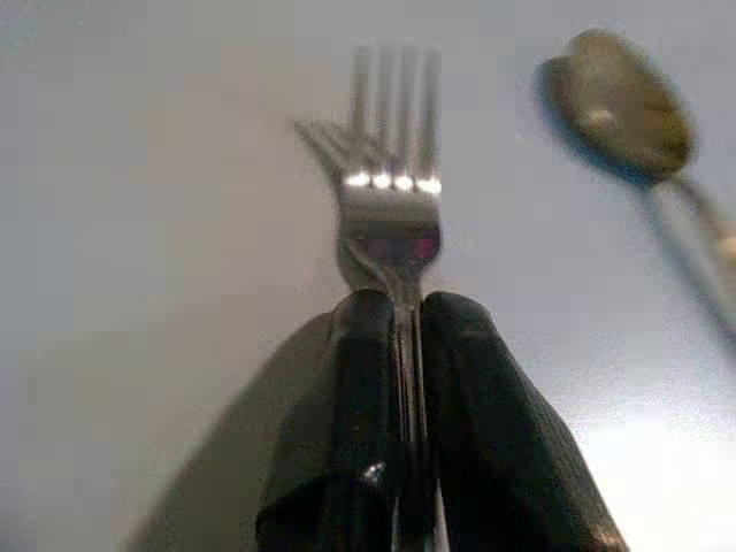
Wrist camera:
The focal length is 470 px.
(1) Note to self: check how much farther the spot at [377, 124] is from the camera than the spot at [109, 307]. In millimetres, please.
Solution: 35 millimeters.
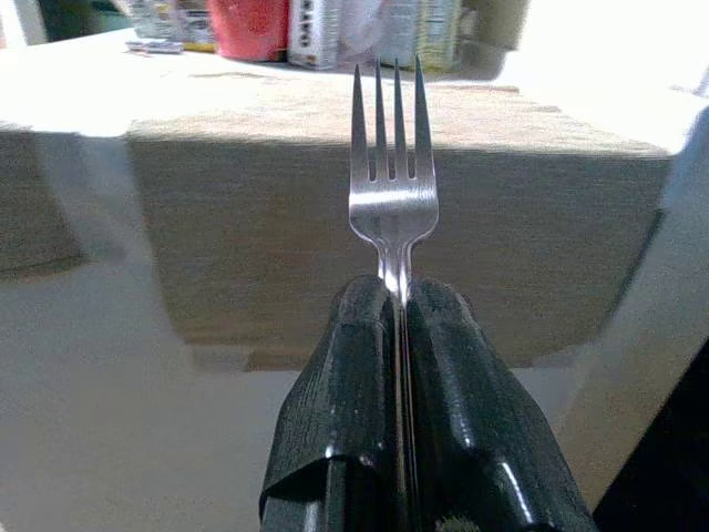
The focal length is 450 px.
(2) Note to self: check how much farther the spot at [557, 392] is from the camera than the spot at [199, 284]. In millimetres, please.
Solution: 128 millimeters.
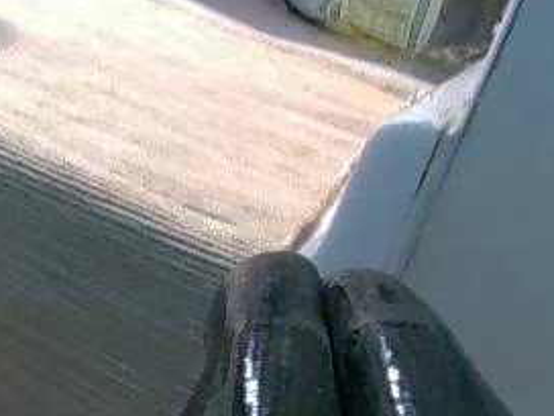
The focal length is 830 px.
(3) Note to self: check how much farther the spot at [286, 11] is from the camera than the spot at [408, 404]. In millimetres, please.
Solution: 434 millimeters.
